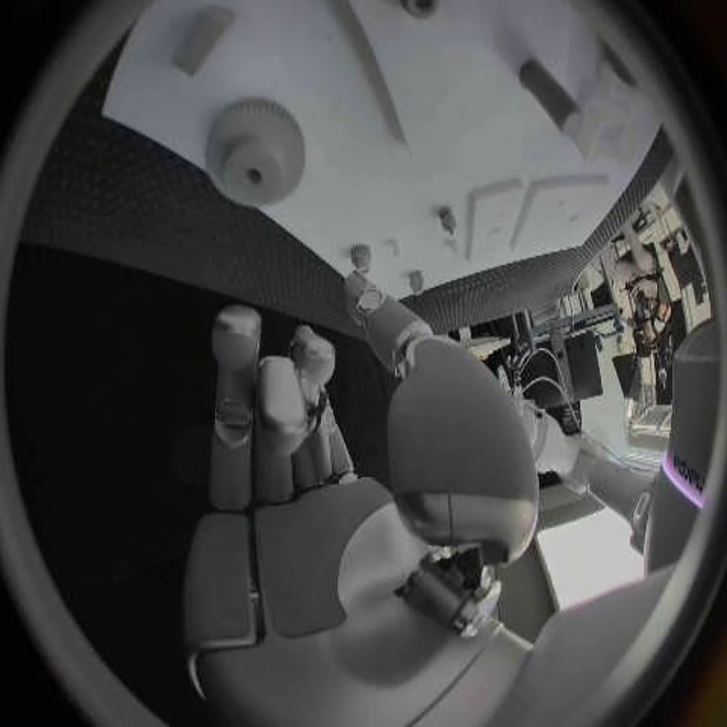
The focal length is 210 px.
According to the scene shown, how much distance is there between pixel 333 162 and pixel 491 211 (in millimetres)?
151

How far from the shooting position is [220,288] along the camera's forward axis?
0.686 feet

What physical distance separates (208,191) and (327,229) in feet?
0.342

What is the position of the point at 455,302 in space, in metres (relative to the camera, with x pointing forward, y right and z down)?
(0.415, 0.214, -0.109)

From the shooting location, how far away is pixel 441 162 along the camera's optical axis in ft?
0.378

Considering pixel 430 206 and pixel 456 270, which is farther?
pixel 456 270

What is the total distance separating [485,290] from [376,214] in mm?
322

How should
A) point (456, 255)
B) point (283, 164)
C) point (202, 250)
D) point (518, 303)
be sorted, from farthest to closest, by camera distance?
point (518, 303) > point (456, 255) > point (202, 250) > point (283, 164)

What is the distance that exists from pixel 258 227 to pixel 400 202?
125 mm

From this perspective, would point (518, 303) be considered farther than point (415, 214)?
Yes

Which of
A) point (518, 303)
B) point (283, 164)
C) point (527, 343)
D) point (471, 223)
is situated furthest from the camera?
point (527, 343)

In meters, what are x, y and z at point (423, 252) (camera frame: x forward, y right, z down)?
(0.226, 0.079, -0.108)

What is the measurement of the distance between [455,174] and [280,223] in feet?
0.477

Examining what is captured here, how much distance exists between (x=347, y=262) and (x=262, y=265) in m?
0.096

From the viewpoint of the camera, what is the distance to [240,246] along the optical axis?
16.2 centimetres

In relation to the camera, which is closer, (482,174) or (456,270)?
(482,174)

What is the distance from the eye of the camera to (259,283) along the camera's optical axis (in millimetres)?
229

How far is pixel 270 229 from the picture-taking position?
0.515 ft

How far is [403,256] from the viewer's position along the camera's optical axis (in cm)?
22.9

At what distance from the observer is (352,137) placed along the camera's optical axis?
9.5 cm

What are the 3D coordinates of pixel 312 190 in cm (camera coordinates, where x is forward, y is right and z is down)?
(12.7, -3.3, -10.2)

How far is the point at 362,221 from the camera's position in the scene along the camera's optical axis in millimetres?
168

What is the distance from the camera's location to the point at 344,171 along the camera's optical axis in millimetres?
118
